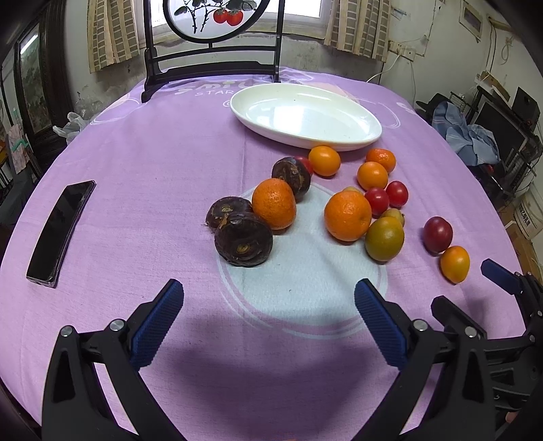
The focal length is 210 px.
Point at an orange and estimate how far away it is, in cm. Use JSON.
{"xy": [274, 204], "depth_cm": 16.5}
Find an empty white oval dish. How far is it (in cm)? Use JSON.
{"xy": [305, 117], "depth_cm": 32.5}
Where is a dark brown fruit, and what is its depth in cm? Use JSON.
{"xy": [243, 238], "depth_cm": 14.8}
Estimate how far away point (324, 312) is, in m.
0.145
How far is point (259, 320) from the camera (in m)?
0.141
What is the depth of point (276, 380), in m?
0.114
